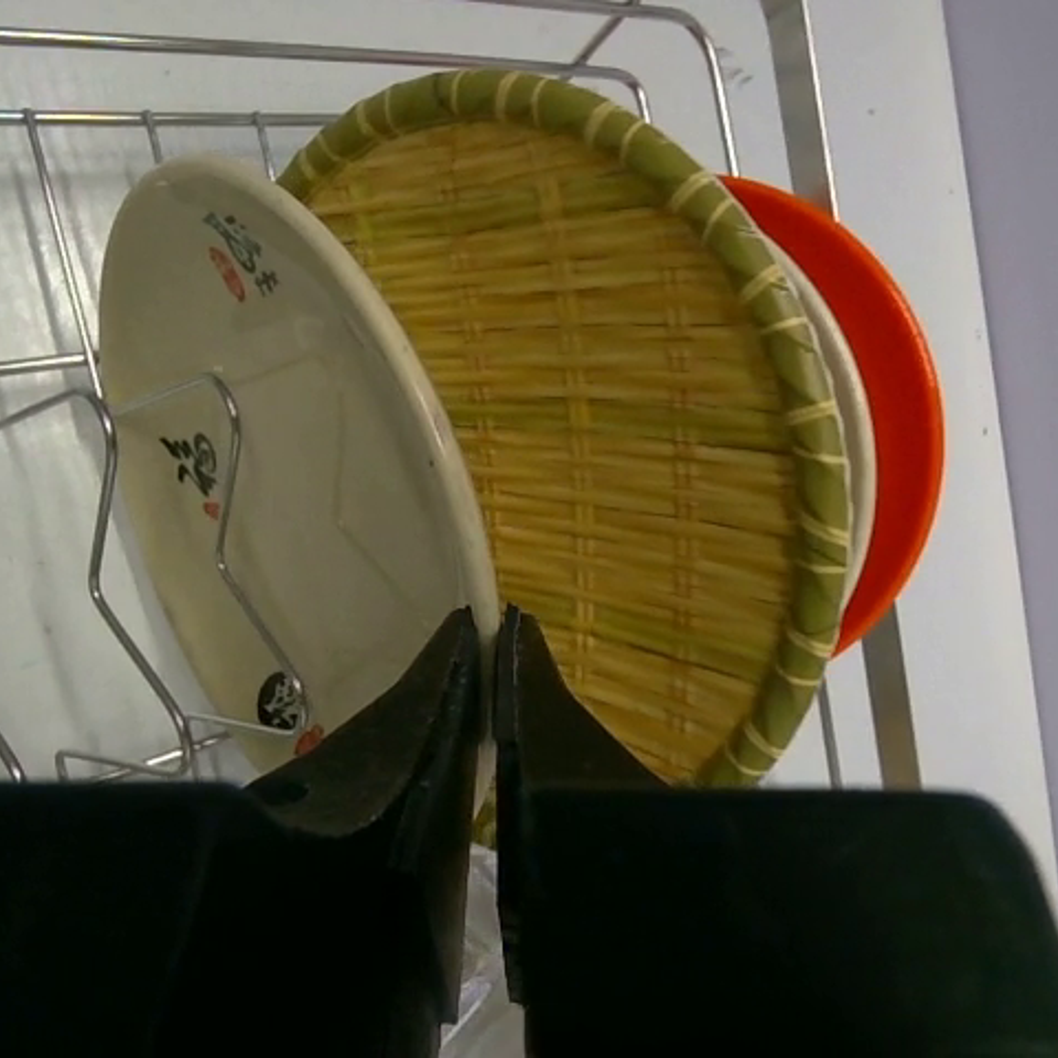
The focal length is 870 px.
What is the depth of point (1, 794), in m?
0.034
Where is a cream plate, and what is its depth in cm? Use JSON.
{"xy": [355, 538], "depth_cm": 18.6}
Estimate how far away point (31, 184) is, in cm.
23.9
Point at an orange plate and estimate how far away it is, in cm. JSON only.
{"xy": [880, 325], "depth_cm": 21.1}
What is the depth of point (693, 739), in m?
0.178
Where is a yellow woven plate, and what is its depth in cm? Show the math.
Position in the image: (600, 314)
Opposite edges: (449, 73), (797, 722)
Size in the image = √((797 - 449)² + (722 - 73)²) = 736 px
Actual size ≈ 14.2 cm
Distance from the camera = focal length × actual size / size in the image = 870 × 14.2 / 736 = 16.8 cm
